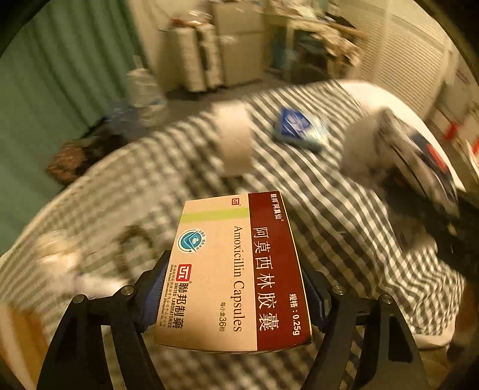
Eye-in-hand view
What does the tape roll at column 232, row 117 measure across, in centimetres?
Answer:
About 3.0 centimetres across.
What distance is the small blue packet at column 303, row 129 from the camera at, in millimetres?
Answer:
About 207 millimetres.
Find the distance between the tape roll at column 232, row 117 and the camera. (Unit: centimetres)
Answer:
Roughly 14.6 centimetres.
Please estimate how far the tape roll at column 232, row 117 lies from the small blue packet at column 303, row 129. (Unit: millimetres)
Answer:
111 millimetres or so.
